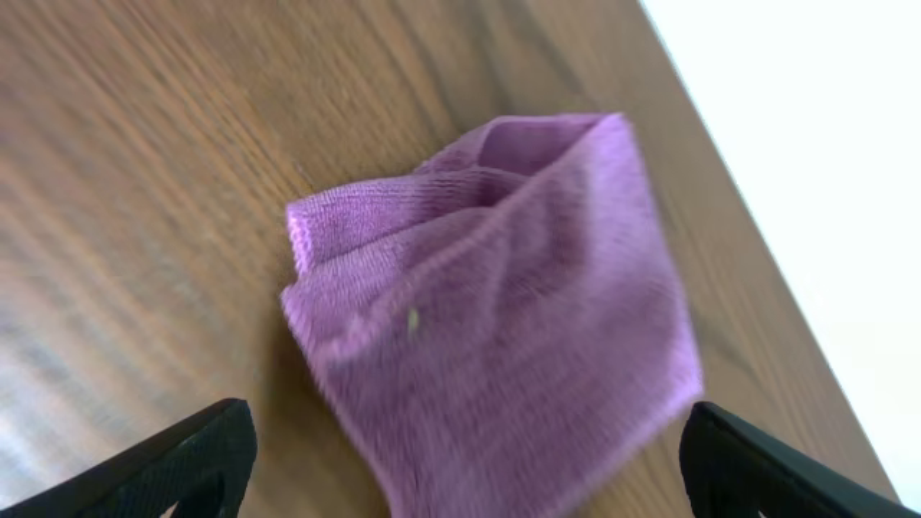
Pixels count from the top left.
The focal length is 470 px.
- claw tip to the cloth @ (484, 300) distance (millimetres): 44
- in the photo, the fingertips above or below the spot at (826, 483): above
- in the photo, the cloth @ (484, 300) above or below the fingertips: above
